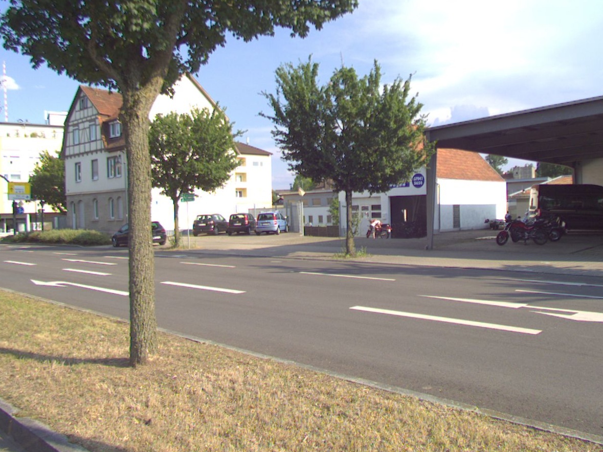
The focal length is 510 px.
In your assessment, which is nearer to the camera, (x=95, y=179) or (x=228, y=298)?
(x=228, y=298)

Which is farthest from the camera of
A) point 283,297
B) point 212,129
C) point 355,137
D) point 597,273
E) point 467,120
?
point 212,129

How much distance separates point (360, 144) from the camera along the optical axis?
17841mm

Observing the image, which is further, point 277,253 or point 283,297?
point 277,253

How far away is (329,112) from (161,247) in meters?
15.7

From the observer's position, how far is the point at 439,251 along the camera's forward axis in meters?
20.0

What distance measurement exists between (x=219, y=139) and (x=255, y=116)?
6790 millimetres

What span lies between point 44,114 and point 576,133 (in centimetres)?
8144

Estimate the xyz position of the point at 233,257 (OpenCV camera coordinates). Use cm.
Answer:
(-290, 130, 2221)

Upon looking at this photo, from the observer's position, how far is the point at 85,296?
424 inches

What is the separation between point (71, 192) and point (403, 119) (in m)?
34.2

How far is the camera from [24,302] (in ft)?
29.7

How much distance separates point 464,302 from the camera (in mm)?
8654

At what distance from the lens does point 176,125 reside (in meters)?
25.9

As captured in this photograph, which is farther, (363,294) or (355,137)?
(355,137)

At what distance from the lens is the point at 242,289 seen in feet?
37.8

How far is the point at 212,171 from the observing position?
82.6ft

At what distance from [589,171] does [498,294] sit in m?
29.9

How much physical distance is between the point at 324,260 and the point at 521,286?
9215 millimetres

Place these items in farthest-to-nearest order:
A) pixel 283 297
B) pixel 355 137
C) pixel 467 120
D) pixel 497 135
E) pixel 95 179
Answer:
pixel 95 179, pixel 497 135, pixel 355 137, pixel 467 120, pixel 283 297

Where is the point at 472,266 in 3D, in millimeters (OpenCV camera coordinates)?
(5137, 1182, 15058)

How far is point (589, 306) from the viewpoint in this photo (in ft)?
26.3

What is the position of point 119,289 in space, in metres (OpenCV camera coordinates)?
(-4.04, 1.37, 11.68)
